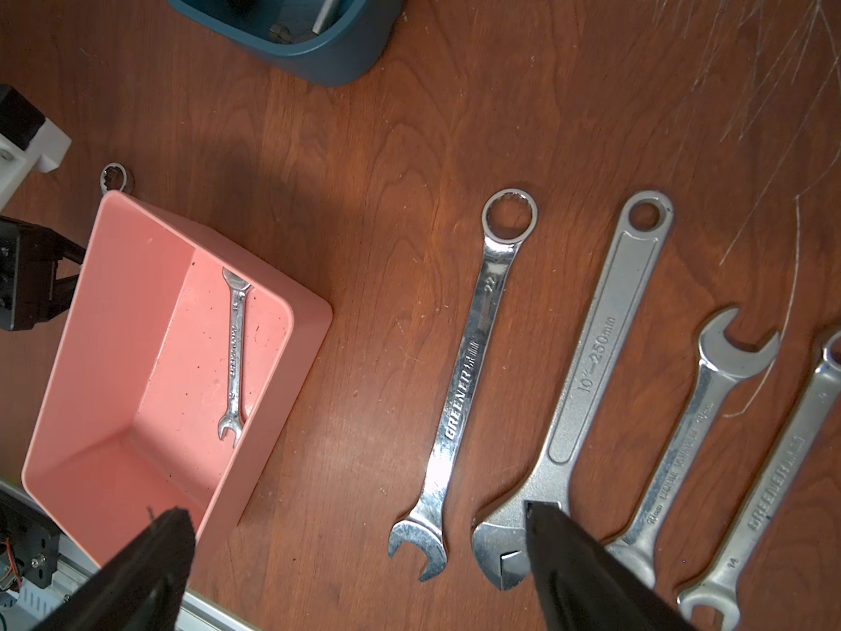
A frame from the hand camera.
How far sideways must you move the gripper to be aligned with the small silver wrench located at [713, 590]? Right by 19.9 cm.
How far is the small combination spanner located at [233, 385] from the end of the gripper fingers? 24.4 cm.
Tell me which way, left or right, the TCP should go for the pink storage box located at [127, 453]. Left.
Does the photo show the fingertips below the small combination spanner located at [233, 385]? Yes.
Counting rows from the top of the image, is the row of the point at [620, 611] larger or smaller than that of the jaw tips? Larger.
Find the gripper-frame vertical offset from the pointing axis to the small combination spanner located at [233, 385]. Down by 9.4 cm.
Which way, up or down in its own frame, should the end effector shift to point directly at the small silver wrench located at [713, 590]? Down.
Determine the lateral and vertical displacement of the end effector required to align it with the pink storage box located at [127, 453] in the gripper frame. Left by 23.0 cm, down by 16.9 cm.
